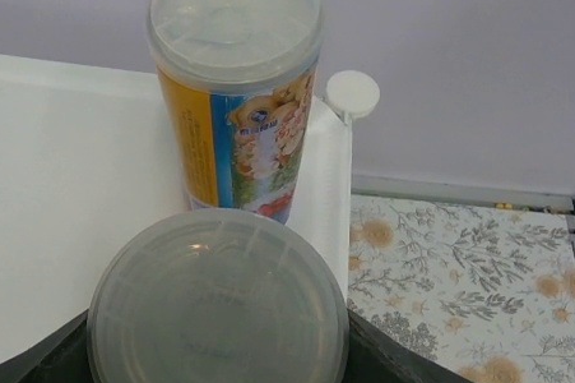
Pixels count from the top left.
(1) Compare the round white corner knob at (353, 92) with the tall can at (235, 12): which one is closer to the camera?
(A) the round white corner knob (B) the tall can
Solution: (B) the tall can
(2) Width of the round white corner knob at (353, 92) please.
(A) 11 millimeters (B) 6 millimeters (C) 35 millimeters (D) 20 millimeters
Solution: (C) 35 millimeters
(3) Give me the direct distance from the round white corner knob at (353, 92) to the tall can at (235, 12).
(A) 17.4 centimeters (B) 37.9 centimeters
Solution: (A) 17.4 centimeters
